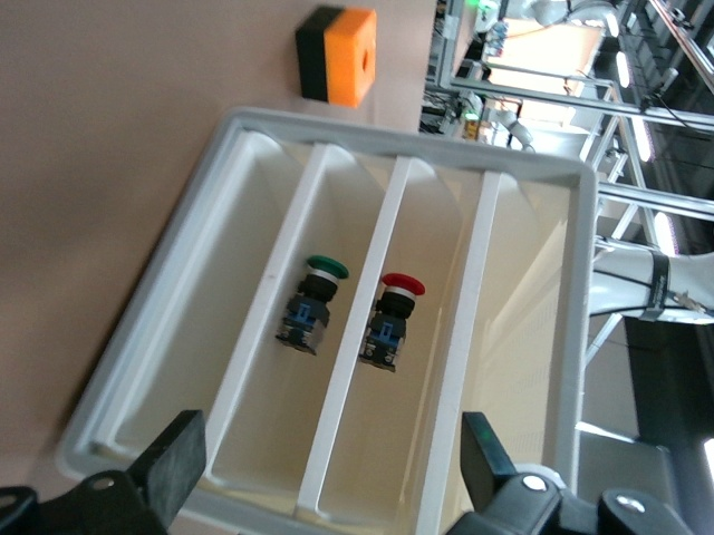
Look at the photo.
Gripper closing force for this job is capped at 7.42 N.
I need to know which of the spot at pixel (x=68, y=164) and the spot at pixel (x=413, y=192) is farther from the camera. spot at pixel (x=413, y=192)
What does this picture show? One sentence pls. A gripper's view of a divided bin holding a green-capped and a red-capped push button, with an orange and black block beside it.
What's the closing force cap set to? The closing force is capped at 7.42 N.
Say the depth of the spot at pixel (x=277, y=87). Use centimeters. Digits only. 42.9
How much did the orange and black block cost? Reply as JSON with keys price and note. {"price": null, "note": "can't tell the price from a photo"}
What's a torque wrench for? It tightens a fastener to a set torque.
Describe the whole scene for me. A light-coloured bin with four compartments sits on a brown surface, with a green-capped push button in one middle compartment and a red-capped one in the other. An orange and black block lies outside the bin, and dark gripper fingers show at the bottom edge. Metal framing, lights and what looks like a white robot arm are in the background.
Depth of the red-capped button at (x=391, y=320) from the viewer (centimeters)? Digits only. 35.6
